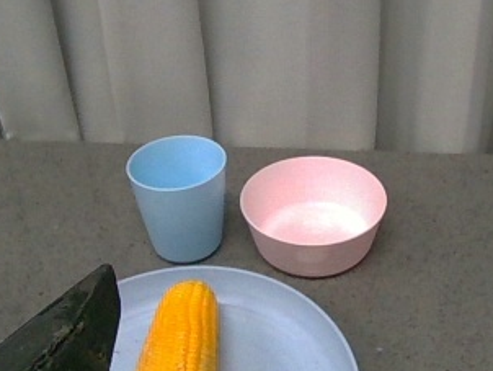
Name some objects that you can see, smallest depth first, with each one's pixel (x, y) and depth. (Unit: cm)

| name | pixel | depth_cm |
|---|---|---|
| blue cup | [178, 182] | 54.7 |
| pink bowl | [306, 216] | 57.5 |

